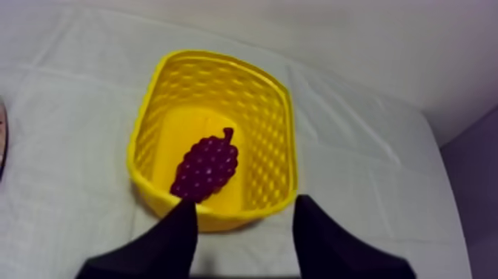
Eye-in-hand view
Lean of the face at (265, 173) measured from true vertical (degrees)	15
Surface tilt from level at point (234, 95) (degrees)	82
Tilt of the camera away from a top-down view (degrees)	39
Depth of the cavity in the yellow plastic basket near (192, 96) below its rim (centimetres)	10.9
